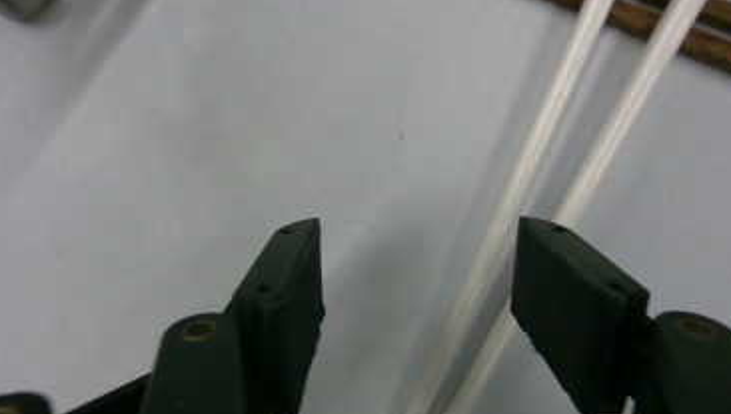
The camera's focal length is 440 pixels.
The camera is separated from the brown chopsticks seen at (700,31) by 12.5 centimeters.
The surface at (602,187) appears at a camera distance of 12.7 centimeters.
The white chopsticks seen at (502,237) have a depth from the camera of 13.0 centimeters.
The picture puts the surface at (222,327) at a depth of 6.6 centimeters.
